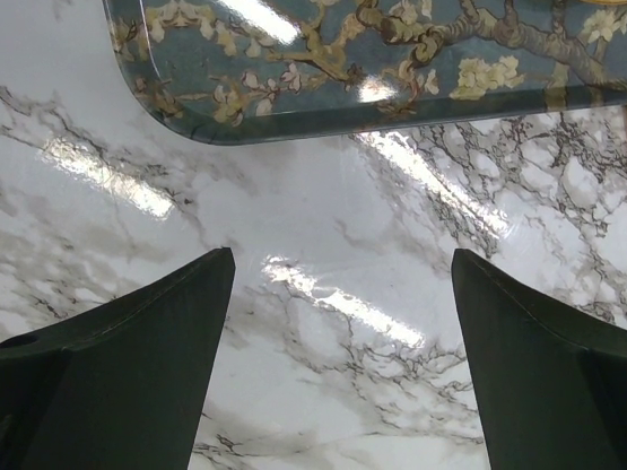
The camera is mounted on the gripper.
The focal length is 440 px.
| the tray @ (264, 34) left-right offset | left: 39 mm |
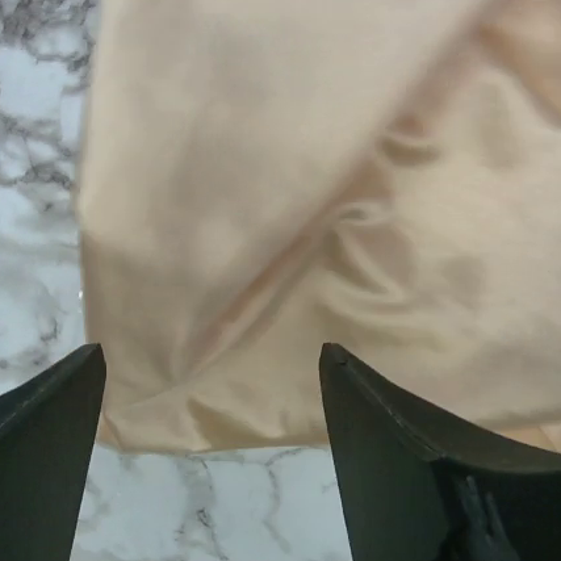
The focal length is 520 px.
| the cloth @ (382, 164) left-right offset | right: 81 mm |
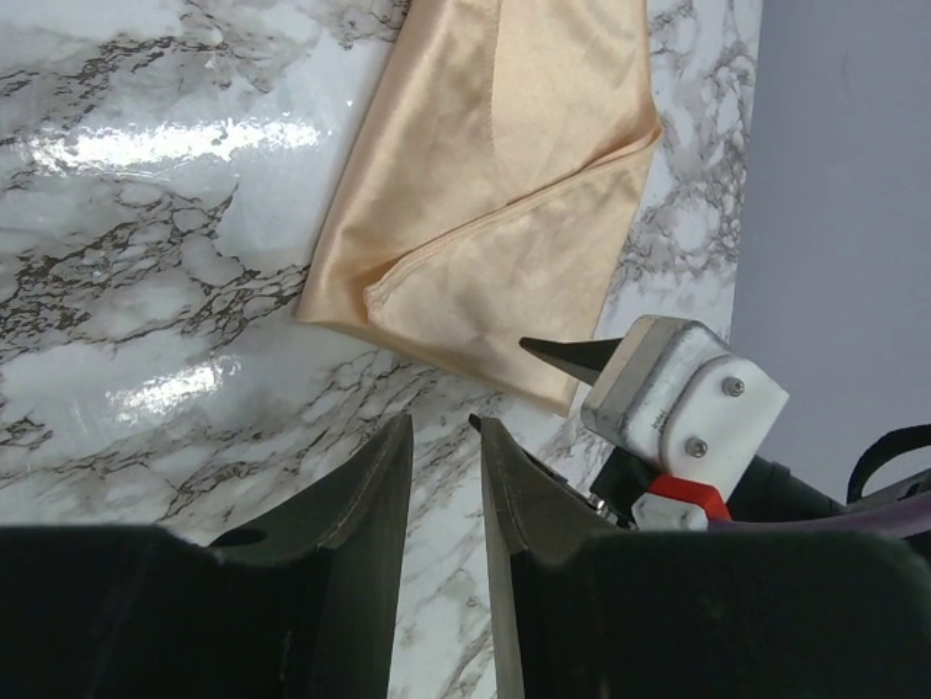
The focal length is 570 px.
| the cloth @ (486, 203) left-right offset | right: 16 mm |
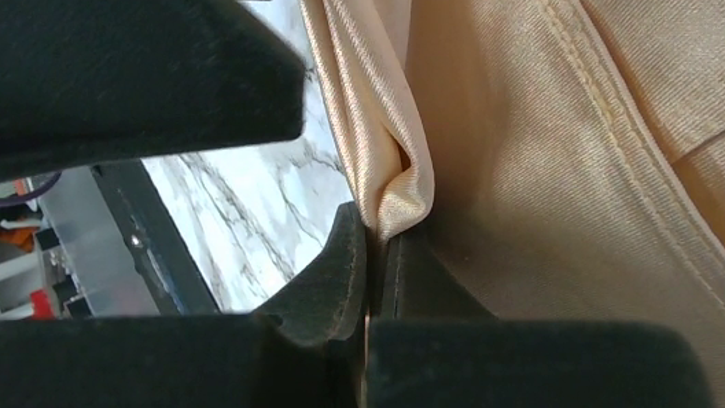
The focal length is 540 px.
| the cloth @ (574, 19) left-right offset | right: 37 mm |
